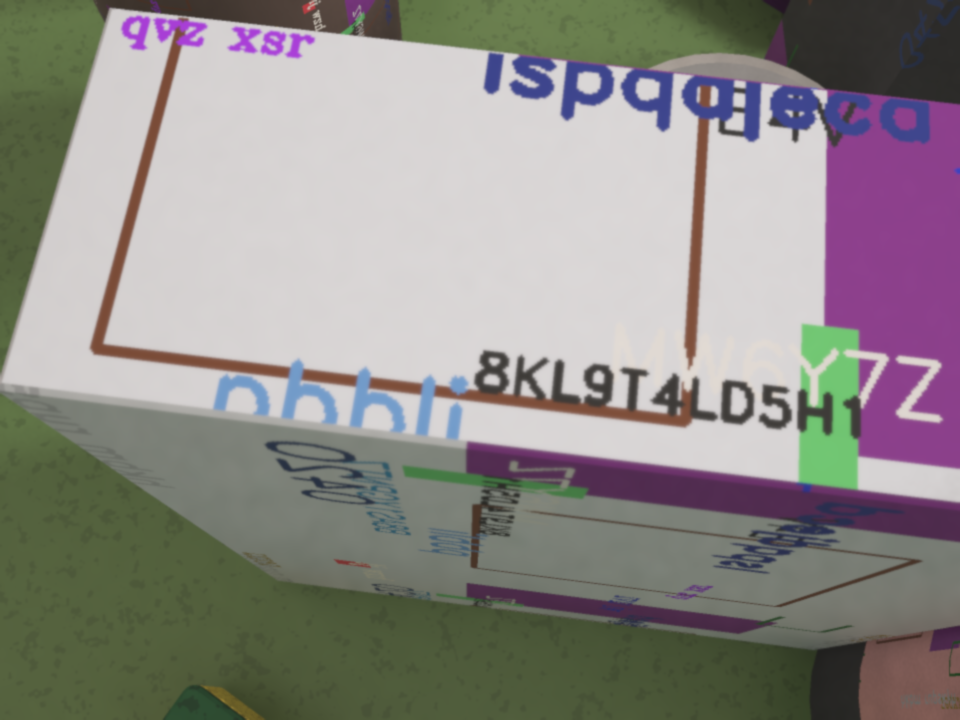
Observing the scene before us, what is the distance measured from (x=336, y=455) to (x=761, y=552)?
2.86 inches

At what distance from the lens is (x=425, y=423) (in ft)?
0.400

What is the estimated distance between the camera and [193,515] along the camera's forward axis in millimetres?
201

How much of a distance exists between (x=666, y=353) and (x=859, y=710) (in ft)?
0.590

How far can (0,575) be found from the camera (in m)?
0.307

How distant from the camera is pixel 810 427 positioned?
0.122 m

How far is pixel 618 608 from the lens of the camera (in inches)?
10.36

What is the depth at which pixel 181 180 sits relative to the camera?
0.132 metres

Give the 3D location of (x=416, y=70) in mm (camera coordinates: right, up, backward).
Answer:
(-9, 40, -138)

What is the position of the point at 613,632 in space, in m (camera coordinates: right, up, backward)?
(0.040, -0.082, -0.304)

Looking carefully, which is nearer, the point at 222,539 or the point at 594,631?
the point at 222,539

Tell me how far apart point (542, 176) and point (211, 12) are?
0.386 ft

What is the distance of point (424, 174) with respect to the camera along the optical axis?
133mm

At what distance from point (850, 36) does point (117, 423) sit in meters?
0.239

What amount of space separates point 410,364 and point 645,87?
0.051 meters

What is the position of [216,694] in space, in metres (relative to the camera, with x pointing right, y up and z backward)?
(-0.072, -0.092, -0.276)

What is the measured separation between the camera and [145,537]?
0.312m

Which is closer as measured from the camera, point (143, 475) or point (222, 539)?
point (143, 475)

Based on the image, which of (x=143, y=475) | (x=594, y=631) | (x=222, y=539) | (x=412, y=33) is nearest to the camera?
(x=143, y=475)

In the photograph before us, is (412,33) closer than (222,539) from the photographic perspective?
No

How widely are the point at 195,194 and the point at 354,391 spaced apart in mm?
35

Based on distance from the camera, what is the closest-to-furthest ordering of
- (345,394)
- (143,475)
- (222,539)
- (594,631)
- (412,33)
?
(345,394), (143,475), (222,539), (594,631), (412,33)

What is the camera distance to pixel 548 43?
373 millimetres
